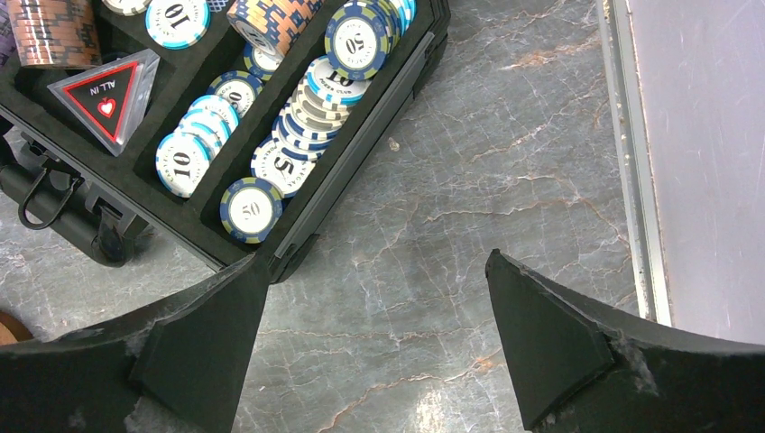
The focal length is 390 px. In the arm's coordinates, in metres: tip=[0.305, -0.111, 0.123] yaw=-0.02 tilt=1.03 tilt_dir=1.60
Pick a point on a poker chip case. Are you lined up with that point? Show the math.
Poker chip case: pixel (125, 200)
Spot straight below the gripper: (390, 266)
Gap right in the picture ≈ -0.153 m
Gap up in the picture ≈ 0.037 m
Picture right, in the arm's axes = (cos(yaw), sin(yaw)) = (cos(-0.02), sin(-0.02)) = (1.000, -0.020)
Picture up, in the arm's axes = (-sin(yaw), cos(yaw)) = (0.020, 1.000)
Move = gap right × picture right + gap up × picture up = -0.153 × (1.000, -0.020) + 0.037 × (0.020, 1.000) = (-0.152, 0.040) m
Target = tip + move = (0.305, -0.111) + (-0.152, 0.040) = (0.153, -0.071) m
Length of the move = √((-0.152)² + 0.040²) = 0.157 m
Lined up (within 0.02 m)? 0.157 ≥ 0.02, so no
